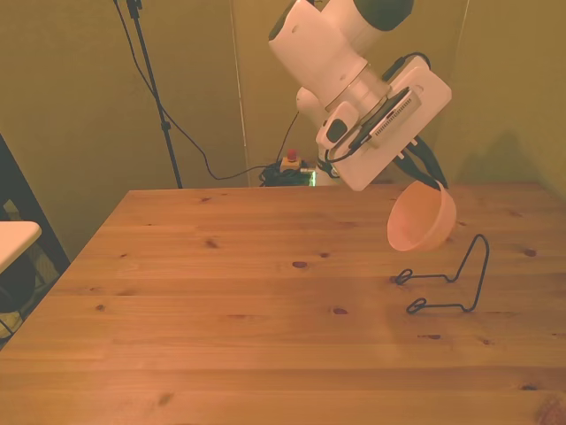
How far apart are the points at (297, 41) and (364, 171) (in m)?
0.20
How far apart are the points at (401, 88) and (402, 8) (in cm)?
10.0
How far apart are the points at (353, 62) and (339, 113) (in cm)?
6.8
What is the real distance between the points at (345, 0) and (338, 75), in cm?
11.0
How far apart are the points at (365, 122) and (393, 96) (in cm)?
5.3
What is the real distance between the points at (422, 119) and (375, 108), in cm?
7.5
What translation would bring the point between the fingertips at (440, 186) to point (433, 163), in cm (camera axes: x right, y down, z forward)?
-2.0, -3.3, -2.0
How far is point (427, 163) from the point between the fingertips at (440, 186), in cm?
4.9
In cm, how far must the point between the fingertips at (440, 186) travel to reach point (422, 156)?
6.3
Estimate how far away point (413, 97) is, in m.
0.50
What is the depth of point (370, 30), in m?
0.49
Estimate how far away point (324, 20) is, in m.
0.46
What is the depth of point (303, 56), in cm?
46.0
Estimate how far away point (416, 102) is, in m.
0.50
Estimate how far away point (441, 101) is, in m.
0.50
